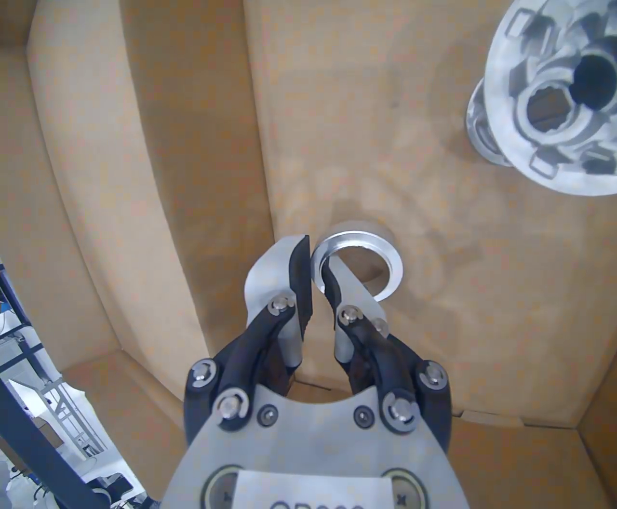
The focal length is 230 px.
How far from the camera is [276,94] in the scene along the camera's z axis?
5.00 inches

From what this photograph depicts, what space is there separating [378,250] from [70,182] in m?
0.229

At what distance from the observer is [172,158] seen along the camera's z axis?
10.3cm

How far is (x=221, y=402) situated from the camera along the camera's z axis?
6.2 centimetres

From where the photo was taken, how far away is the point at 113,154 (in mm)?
113

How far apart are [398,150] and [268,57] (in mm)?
88

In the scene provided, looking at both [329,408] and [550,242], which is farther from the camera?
[550,242]

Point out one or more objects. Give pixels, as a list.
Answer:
- metal ring [395,270]

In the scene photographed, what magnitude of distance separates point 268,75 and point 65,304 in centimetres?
27.3

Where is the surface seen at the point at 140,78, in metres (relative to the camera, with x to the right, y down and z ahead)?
(-0.065, -0.072, 0.087)

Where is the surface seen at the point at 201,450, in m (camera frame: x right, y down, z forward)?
(-0.025, 0.048, 0.055)

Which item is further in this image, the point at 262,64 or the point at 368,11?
the point at 262,64

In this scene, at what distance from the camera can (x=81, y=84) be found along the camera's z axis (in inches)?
4.32

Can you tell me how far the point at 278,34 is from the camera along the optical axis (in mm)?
116

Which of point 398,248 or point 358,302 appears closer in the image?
point 358,302

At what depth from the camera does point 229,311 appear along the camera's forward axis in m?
0.140

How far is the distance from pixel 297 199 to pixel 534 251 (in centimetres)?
12.9

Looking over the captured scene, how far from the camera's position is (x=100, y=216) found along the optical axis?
0.492ft
